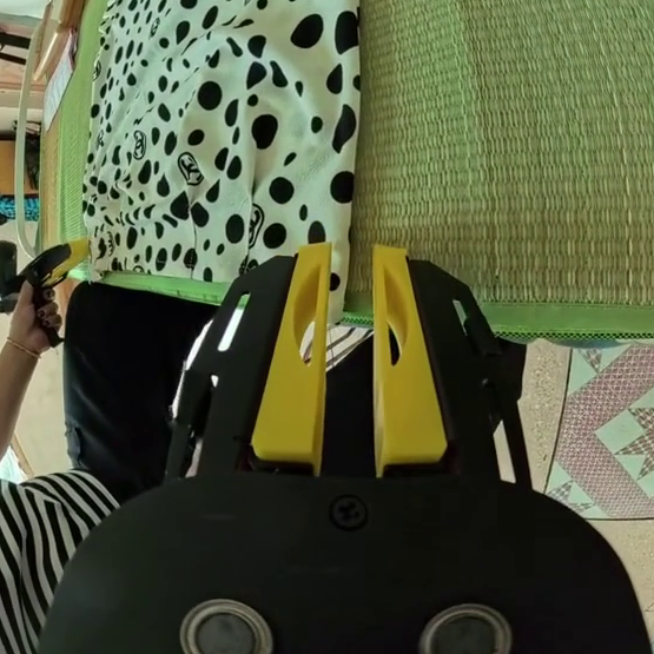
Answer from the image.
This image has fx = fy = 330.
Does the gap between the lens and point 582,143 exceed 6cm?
Yes.
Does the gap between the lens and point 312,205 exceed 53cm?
No.
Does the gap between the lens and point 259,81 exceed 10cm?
Yes.
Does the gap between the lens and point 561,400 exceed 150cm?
No.
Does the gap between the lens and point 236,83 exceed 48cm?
No.
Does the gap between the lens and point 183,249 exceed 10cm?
Yes.
